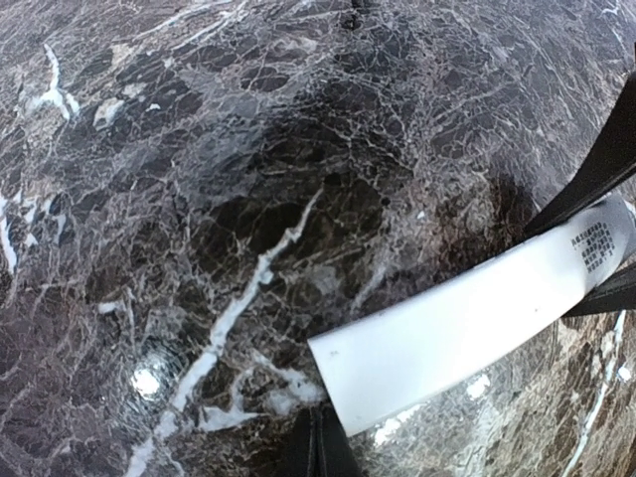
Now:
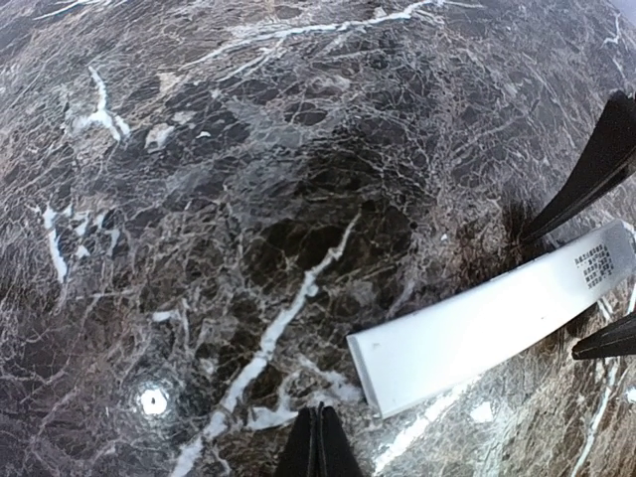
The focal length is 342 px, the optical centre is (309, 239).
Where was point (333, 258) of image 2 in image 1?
[290, 240]
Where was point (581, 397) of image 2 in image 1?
[575, 395]
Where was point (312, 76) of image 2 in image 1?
[275, 38]
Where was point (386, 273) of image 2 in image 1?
[352, 257]
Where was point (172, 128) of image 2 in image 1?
[121, 102]
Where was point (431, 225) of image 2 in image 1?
[406, 201]
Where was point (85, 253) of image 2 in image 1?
[34, 242]
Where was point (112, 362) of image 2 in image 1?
[61, 357]
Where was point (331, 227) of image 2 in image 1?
[289, 204]
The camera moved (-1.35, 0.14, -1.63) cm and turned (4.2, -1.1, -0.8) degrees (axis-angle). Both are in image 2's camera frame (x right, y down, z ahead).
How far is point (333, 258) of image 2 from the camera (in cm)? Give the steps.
In image 1: (290, 240)
Lens distortion: small
Without the rotation = (290, 240) rotated by (-4.2, 1.1, 0.8) degrees = (296, 265)
Parallax in x = 296 - 333 = -37 px
Pixels from centre = 296 - 309 = -13 px
Depth = (focal length * move right - pixels from centre * move ahead) / parallax = (342 * (-1.35) - (-13) * (-1.63)) / (-37) = (-461.7 - 21.19) / (-37) = -482.89 / (-37) = 13.1 cm
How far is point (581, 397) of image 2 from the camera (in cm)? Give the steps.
In image 1: (575, 395)
Lens distortion: too large to triangulate
Depth by eye: about 12.0 cm
